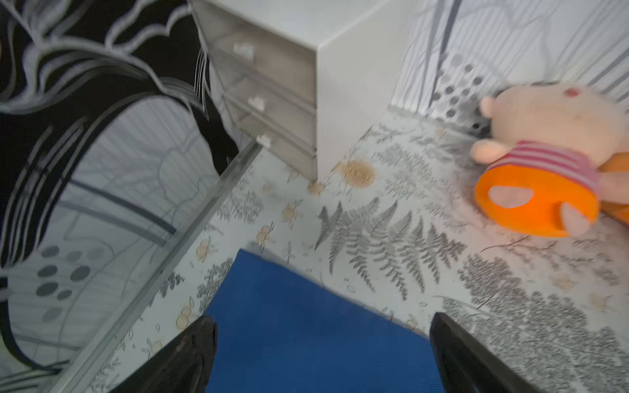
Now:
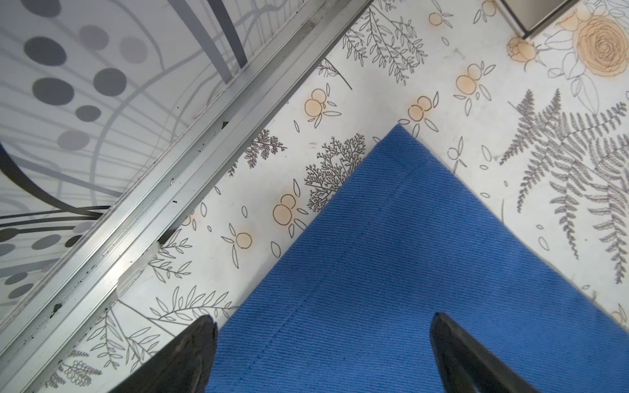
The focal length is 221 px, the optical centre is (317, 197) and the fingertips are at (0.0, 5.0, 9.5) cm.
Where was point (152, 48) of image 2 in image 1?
[107, 248]
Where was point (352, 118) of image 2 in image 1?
[224, 250]
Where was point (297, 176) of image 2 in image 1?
[192, 294]
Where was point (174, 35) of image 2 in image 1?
[121, 237]
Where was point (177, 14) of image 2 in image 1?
[121, 227]
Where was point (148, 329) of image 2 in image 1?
out of view
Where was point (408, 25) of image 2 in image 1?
[252, 194]
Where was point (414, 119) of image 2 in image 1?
[260, 240]
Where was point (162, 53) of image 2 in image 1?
[113, 248]
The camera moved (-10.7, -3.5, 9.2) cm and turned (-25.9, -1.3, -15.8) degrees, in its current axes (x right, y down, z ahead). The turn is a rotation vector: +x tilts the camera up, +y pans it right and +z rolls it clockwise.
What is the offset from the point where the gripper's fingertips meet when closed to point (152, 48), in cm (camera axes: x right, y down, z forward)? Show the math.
In image 1: (107, 248)
Lens distortion: small
With the camera's turn undone = (107, 248) rotated by (25.9, 1.3, 15.8) degrees = (112, 86)
Shift in x = 112 − 152 = -40 px
Pixels from centre = 112 − 317 = -205 px
Depth = (focal length × move right − pixels from centre × move ahead) ÷ shift = (221 × (-10.7) − (-205) × 9.2) ÷ (-40) = (-2364.7 − (-1886)) ÷ (-40) = -478.7 ÷ (-40) = 12.0 cm
Right of the camera ≈ -8.9 cm
Down from the camera ≈ -7.6 cm
From the fingertips = (right, down, depth) − fingertips = (-8.9, -7.6, 12.0) − (0.0, 5.0, 9.5) = (-8.9, -12.6, 2.5) cm
Would the fingertips close on that exact spot? no
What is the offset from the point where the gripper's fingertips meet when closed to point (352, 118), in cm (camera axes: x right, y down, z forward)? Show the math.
In image 1: (224, 250)
Lens distortion: small
With the camera's turn undone = (224, 250) rotated by (25.9, 1.3, 15.8) degrees = (231, 122)
Shift in x = 231 − 352 = -121 px
Pixels from centre = 231 − 317 = -86 px
Depth = (focal length × move right − pixels from centre × move ahead) ÷ shift = (221 × (-10.7) − (-86) × 9.2) ÷ (-121) = (-2364.7 − (-791.2)) ÷ (-121) = -1573.5 ÷ (-121) = 13.0 cm
Right of the camera ≈ 2.1 cm
Down from the camera ≈ -4.4 cm
From the fingertips = (right, down, depth) − fingertips = (2.1, -4.4, 13.0) − (0.0, 5.0, 9.5) = (2.1, -9.4, 3.5) cm
Would the fingertips close on that exact spot? no
